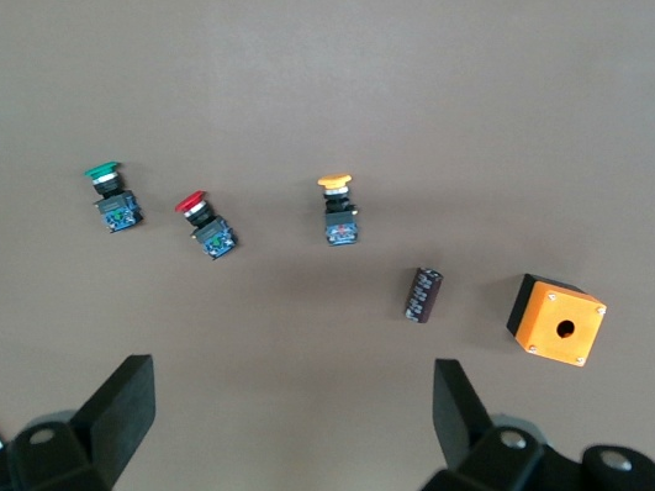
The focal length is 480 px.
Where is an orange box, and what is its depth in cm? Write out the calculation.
Position in the image: (555, 318)
Edges: (543, 355), (568, 285)
Size in pixels = √((568 - 543)² + (355 - 285)²) = 74 px
Actual size ≈ 8.7 cm
Distance = focal length × actual size / size in pixels = 480 × 8.7 / 74 = 56.4 cm
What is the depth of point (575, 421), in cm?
62.6
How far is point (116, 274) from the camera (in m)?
0.595
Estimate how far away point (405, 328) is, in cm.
60.6
